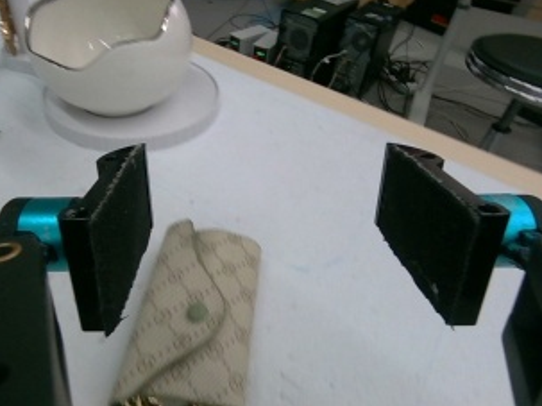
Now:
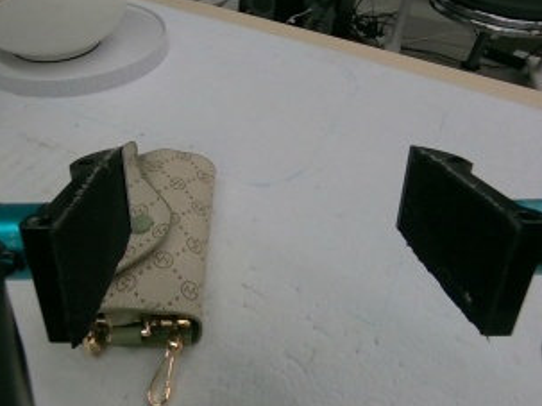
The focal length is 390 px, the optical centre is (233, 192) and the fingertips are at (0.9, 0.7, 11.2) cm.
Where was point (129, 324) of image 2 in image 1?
out of view
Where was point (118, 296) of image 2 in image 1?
[173, 384]
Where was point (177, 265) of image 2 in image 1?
[227, 356]
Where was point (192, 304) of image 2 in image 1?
[237, 397]
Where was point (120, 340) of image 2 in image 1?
out of view
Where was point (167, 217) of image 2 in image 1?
[220, 307]
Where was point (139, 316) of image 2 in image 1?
[190, 403]
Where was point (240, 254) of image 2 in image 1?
[279, 340]
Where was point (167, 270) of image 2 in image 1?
[217, 361]
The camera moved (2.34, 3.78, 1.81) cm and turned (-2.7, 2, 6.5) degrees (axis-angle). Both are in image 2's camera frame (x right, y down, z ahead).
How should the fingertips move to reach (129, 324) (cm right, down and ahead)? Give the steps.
Match in image 1: out of view, so can't triangulate
Depth by eye ≈ 16.0 cm
Right of the camera = (x − centre x) × depth ÷ focal length = (129 − 233) × 16.0 ÷ 390 = -4.3 cm
Down from the camera = (y − centre y) × depth ÷ focal length = (324 − 192) × 16.0 ÷ 390 = 5.4 cm
From the fingertips = (right, down, depth) − fingertips = (-4.3, 5.4, 16.0) − (0.9, 0.7, 11.2) = (-5.2, 4.7, 4.8) cm
Between the fingers? no
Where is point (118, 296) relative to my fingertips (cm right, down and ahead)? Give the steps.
Match in image 1: (173, 384)
Lens distortion: small
Corrected for the turn = (173, 384) rotated by (2.7, -2, -6.5) degrees = (181, 369)
Shift in y = 369 − 296 = 73 px
Pixels from centre = 369 − 192 = 177 px
Depth = (focal length × move down − pixels from centre × move ahead) ÷ shift = (390 × 3.78 − 177 × 1.81) ÷ 73 = (1474.2 − 320.37) ÷ 73 = 1153.83 ÷ 73 = 15.8 cm
Right of the camera = (x − centre x) × depth ÷ focal length = (118 − 233) × 15.8 ÷ 390 = -4.7 cm
Down from the camera = (y − centre y) × depth ÷ focal length = (296 − 192) × 15.8 ÷ 390 = 4.2 cm
From the fingertips = (right, down, depth) − fingertips = (-4.7, 4.2, 15.8) − (0.9, 0.7, 11.2) = (-5.6, 3.5, 4.6) cm
Between the fingers? no
